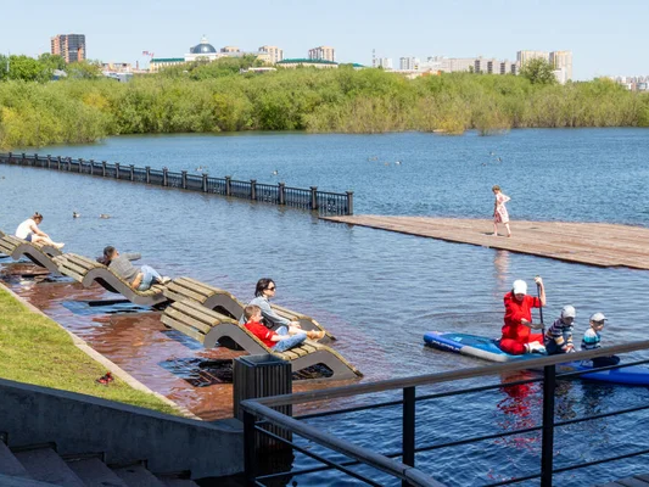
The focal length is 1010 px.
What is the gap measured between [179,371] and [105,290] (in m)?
7.24

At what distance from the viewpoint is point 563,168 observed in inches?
3061

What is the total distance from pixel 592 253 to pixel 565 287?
5002mm

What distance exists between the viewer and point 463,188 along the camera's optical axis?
5924 cm

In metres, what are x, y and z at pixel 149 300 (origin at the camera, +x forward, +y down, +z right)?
(18.21, 1.02, -3.15)

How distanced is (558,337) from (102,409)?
7.11m

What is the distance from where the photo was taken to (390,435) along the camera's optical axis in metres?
11.4

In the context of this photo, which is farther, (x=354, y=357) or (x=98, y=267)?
(x=98, y=267)

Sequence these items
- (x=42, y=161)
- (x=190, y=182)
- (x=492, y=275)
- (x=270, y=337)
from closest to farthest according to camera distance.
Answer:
(x=270, y=337) → (x=492, y=275) → (x=190, y=182) → (x=42, y=161)

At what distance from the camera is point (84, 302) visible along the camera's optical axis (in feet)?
63.7

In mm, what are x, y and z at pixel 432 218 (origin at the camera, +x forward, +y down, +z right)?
(36449, -897, 3893)

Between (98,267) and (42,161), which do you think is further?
(42,161)

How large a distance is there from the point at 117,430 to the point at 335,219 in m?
26.1

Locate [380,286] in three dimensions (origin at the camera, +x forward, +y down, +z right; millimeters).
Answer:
(21300, 908, 1176)

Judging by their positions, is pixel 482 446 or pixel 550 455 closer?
pixel 550 455

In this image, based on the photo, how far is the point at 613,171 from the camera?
74.6m

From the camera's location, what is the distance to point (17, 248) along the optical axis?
22901mm

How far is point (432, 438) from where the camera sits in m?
11.3

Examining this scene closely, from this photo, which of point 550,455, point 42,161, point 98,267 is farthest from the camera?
point 42,161

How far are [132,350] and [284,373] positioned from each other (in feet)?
20.4

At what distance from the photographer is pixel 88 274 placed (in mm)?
18581

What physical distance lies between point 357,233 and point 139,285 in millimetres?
13720

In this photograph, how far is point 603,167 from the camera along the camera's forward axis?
258 ft
